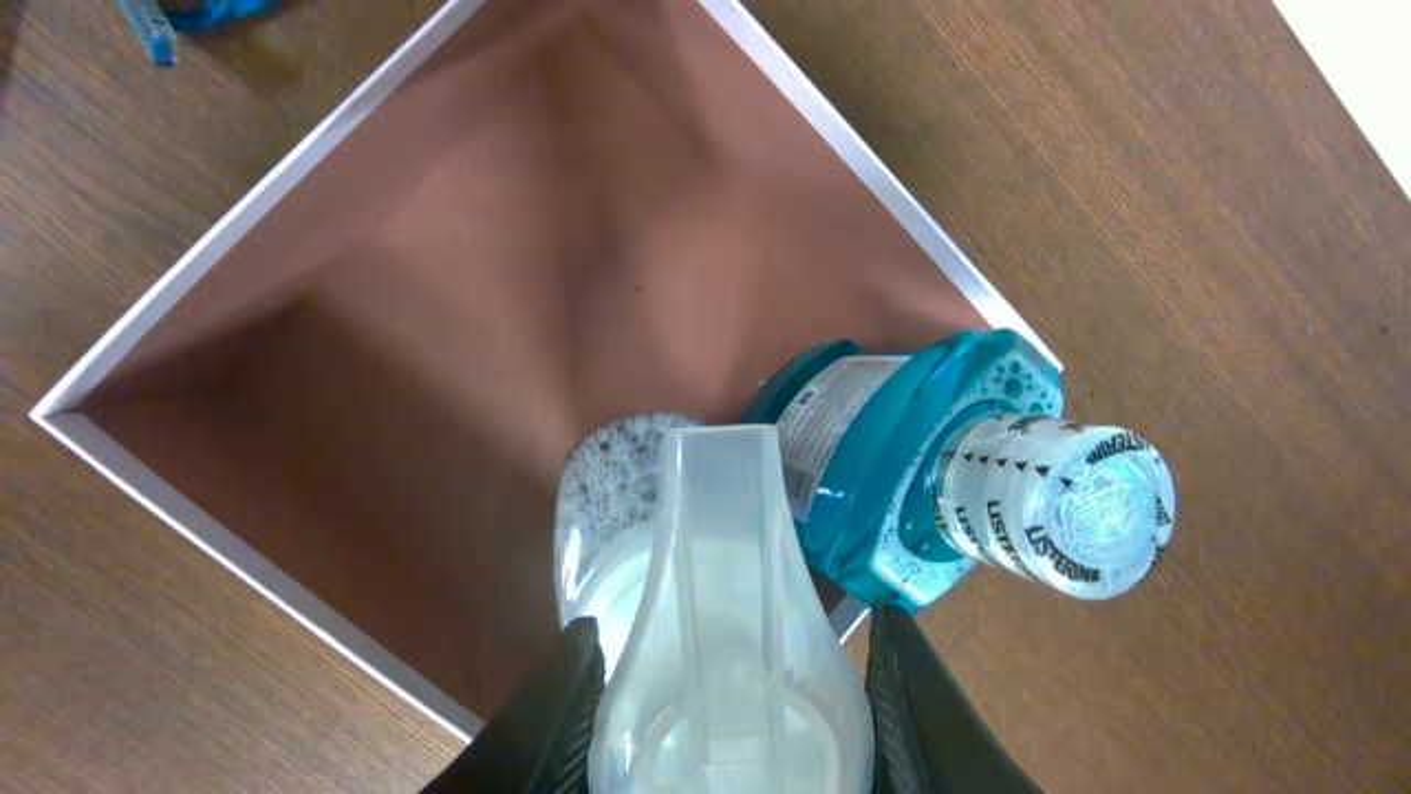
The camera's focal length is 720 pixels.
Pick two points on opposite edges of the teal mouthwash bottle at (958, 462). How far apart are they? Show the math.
Real size ~ 5.9 cm
Endpoints: (951, 339), (966, 572)
Size in pixels = sqrt((966 - 951)**2 + (572 - 339)**2) = 233 px
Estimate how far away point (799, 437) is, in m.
0.23
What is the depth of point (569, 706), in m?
0.07
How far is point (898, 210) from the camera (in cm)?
21.0
